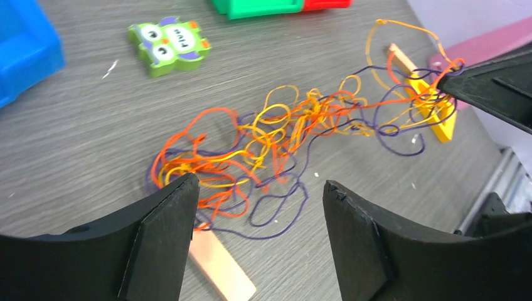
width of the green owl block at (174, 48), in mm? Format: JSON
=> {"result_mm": 67}
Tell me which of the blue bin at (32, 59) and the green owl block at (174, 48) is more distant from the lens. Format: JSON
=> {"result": "green owl block"}
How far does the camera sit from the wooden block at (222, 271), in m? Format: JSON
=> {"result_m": 0.223}
